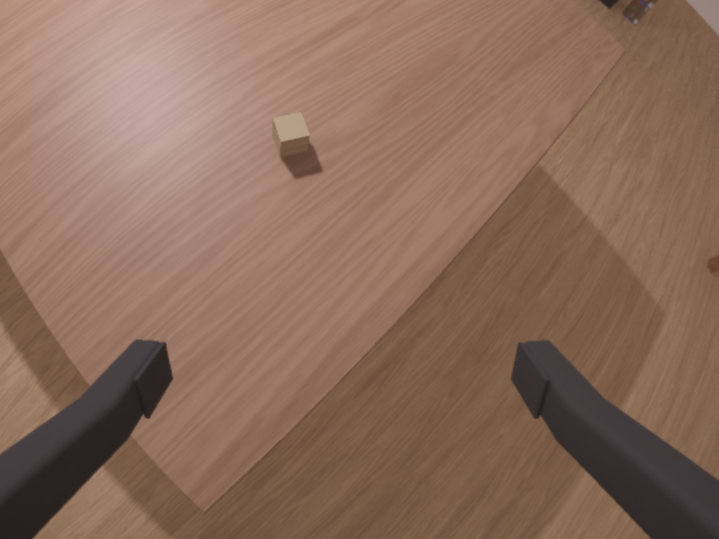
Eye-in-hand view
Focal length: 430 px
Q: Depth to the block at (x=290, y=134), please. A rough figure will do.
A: approximately 37 centimeters
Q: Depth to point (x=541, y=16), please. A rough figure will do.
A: approximately 56 centimeters
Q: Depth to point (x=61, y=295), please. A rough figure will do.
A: approximately 31 centimeters
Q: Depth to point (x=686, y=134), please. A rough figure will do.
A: approximately 184 centimeters
